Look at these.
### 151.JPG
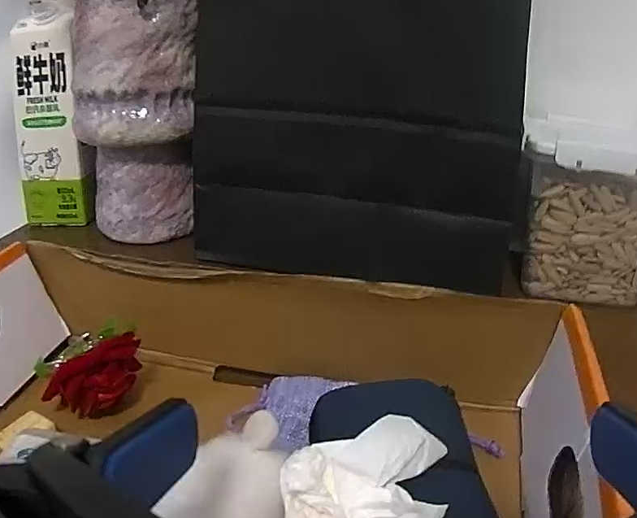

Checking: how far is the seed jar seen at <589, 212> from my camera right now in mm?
404 millimeters
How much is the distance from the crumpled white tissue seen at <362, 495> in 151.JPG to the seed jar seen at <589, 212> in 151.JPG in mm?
302 millimeters
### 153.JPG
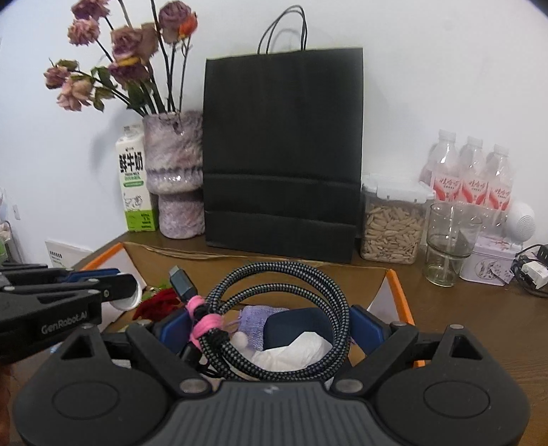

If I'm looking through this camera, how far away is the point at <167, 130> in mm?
411 millimeters
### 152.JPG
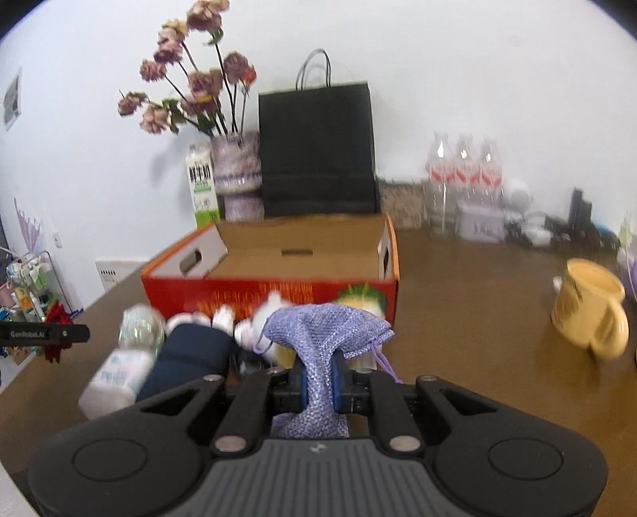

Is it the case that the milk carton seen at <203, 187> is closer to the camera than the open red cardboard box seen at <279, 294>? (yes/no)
no
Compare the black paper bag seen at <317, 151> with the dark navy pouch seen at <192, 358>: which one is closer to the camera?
the dark navy pouch
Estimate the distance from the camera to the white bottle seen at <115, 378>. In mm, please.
220 millimeters
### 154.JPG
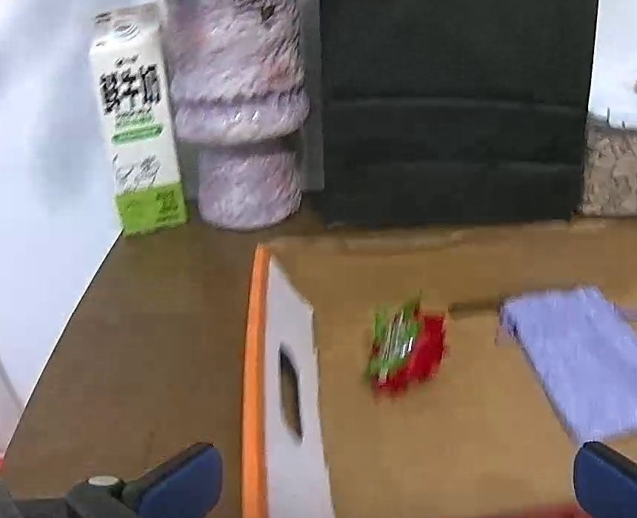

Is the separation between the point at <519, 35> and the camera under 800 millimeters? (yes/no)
yes
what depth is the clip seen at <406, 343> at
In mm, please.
335 millimeters
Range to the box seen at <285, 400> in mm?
289 millimeters
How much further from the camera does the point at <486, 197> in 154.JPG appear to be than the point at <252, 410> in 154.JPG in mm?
287 millimeters
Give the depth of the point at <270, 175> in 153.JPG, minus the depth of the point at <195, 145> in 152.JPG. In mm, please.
-280 millimeters
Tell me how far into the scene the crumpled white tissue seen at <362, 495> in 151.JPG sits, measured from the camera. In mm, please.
192 millimeters
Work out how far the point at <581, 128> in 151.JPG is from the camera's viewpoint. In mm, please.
445 millimeters
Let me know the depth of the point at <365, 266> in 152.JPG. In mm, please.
480 millimeters
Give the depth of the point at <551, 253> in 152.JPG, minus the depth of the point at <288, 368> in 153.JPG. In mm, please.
340 millimeters
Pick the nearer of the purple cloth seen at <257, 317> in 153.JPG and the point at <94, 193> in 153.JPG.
the purple cloth seen at <257, 317> in 153.JPG
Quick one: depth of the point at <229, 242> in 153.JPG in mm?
454 millimeters
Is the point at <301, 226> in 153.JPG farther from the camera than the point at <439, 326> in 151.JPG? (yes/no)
yes
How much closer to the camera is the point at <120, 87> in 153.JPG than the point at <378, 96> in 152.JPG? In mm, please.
177 millimeters
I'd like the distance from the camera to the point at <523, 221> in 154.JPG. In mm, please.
541 millimeters
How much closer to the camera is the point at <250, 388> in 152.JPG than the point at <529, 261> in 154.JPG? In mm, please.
314 millimeters
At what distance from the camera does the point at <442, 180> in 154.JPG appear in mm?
527 millimeters
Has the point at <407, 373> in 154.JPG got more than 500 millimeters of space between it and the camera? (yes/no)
no
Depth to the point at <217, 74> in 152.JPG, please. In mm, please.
471 millimeters
